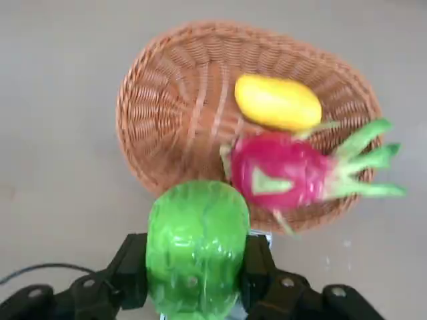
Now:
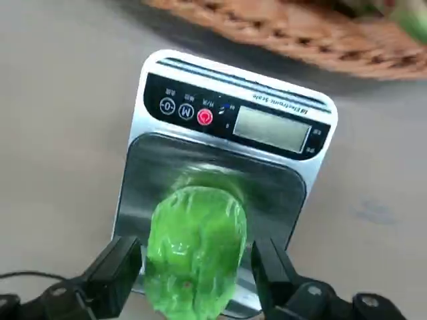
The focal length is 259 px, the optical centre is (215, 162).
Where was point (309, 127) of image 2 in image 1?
hidden
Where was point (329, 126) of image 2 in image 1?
[269, 241]
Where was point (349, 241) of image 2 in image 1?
hidden
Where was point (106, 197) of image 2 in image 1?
hidden
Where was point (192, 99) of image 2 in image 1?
hidden
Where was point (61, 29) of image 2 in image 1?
[135, 200]
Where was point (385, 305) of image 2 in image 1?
on the gripper
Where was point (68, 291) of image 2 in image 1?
on the gripper
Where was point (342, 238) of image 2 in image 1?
hidden
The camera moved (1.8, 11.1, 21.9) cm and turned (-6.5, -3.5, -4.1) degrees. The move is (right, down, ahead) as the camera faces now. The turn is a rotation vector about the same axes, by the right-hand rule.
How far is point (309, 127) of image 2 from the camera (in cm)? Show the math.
Match in image 1: hidden, so can't triangulate
Depth by eye ≈ 18.9 cm
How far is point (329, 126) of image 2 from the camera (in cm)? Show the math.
Match in image 1: (269, 241)
Lens distortion: small
With the camera's turn undone = (269, 241) rotated by (6.5, 3.5, 4.1) degrees = (279, 215)
Shift in y = 215 - 126 = 89 px
Pixels from centre = 215 - 162 = 53 px
Depth = (focal length · move down - pixels from centre · move ahead) / shift = (259 · 11.1 - 53 · 21.9) / 89 = (2874.9 - 1160.7) / 89 = 1714.2 / 89 = 19.3 cm
